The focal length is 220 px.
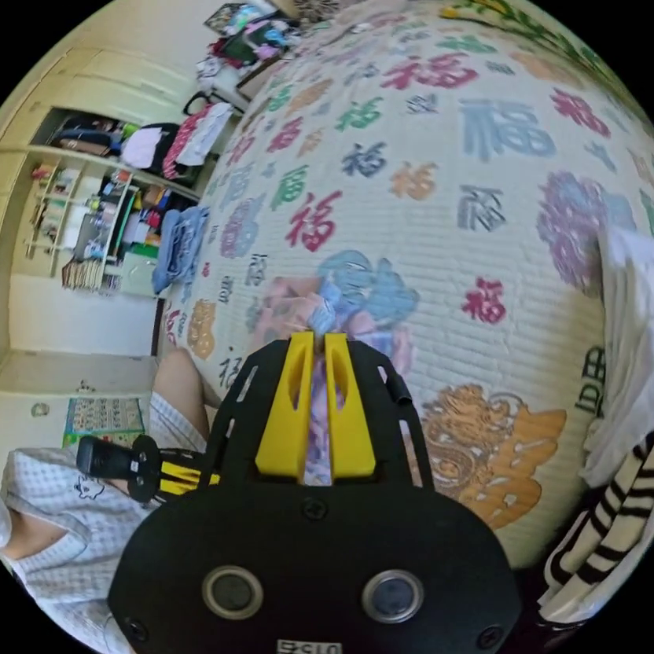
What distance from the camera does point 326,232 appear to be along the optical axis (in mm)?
359

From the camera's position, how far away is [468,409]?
0.212 metres

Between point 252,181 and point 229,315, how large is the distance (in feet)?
1.306

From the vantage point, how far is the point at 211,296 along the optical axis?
594mm

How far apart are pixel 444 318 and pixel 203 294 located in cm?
65.9

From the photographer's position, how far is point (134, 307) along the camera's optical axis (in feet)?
7.321

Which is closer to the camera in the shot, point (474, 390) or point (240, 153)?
point (474, 390)

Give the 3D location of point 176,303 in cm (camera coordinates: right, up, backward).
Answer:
(-61.8, 10.4, -77.9)

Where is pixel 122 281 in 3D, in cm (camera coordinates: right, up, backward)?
(-233.8, 57.7, -183.1)

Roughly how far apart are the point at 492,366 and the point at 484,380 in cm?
1.8

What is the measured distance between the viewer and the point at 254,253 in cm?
47.8

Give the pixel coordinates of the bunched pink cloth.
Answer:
(310, 306)

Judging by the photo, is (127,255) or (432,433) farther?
(127,255)

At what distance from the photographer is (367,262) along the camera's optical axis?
309 mm

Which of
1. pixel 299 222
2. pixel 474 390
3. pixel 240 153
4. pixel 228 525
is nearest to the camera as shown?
pixel 228 525

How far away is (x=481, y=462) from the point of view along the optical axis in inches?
7.47

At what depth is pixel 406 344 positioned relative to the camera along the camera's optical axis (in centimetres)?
26.7

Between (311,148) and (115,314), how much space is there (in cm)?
313.9
